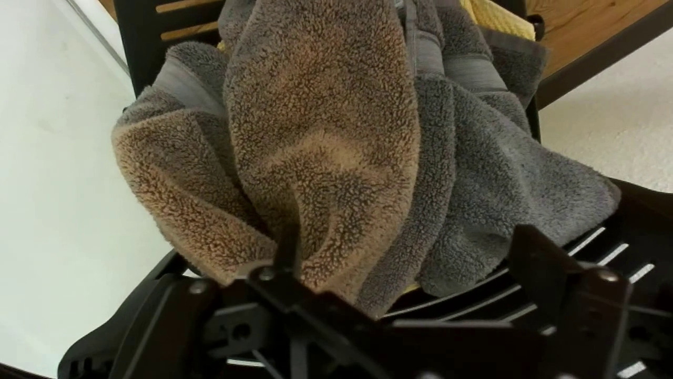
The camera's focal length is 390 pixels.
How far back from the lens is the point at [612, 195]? 13.2 inches
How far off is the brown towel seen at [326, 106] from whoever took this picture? 10.9 inches
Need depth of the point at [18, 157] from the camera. 35.9 inches
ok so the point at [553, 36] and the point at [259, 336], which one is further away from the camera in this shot the point at [553, 36]
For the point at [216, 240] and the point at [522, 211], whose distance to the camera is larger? the point at [522, 211]
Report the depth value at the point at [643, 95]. 28.6 inches
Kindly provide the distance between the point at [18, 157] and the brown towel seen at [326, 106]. 38.5 inches
